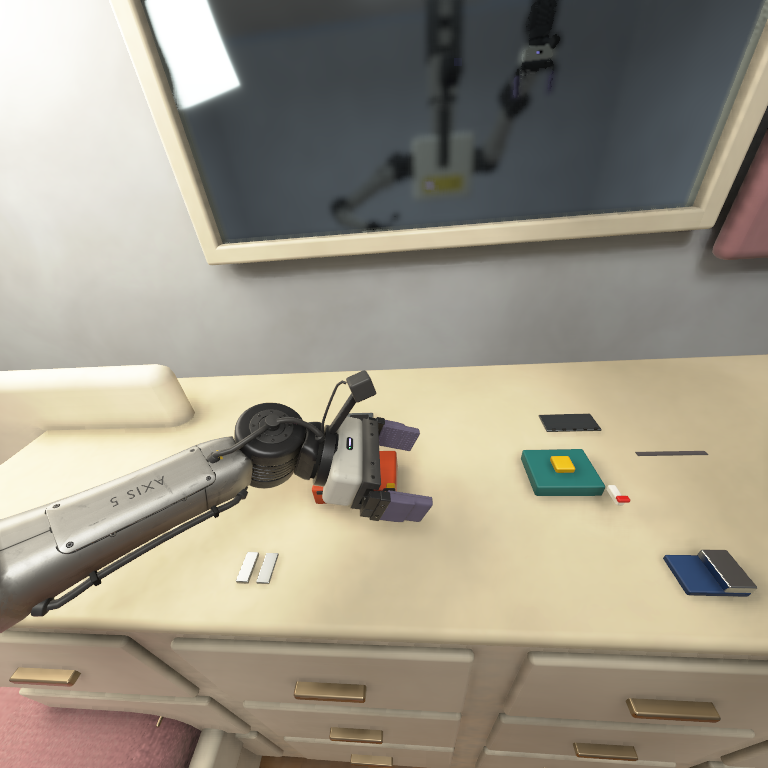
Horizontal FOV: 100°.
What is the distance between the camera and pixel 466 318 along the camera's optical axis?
3.419ft

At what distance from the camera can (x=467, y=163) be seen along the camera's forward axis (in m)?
0.772

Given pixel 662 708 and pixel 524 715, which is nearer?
pixel 662 708

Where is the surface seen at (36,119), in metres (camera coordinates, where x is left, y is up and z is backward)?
(0.872, 0.664, -0.809)

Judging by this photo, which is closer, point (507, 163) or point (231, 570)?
point (231, 570)

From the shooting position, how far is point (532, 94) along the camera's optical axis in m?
0.697

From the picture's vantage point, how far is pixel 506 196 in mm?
805

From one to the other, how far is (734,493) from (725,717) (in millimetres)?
305

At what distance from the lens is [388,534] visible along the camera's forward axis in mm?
424

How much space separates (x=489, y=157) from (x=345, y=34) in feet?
1.274

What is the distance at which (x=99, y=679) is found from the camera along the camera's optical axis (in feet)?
1.666

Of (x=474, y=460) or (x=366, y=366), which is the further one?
(x=366, y=366)

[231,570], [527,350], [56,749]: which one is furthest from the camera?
[527,350]

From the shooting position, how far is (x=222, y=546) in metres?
0.429

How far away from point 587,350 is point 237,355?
3.994 ft

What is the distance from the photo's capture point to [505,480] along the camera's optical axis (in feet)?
1.573

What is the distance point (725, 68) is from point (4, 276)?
1992 millimetres

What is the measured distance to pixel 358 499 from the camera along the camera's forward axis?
0.355 meters

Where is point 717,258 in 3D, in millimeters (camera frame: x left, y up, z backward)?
(-932, 351, -902)

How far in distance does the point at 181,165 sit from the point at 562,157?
90.8 centimetres

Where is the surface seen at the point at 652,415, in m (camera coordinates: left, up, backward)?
(-0.472, -0.055, -0.567)

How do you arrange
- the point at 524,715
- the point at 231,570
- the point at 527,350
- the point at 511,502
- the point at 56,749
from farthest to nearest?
1. the point at 527,350
2. the point at 56,749
3. the point at 524,715
4. the point at 511,502
5. the point at 231,570

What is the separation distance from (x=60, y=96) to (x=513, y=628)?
1.392 metres
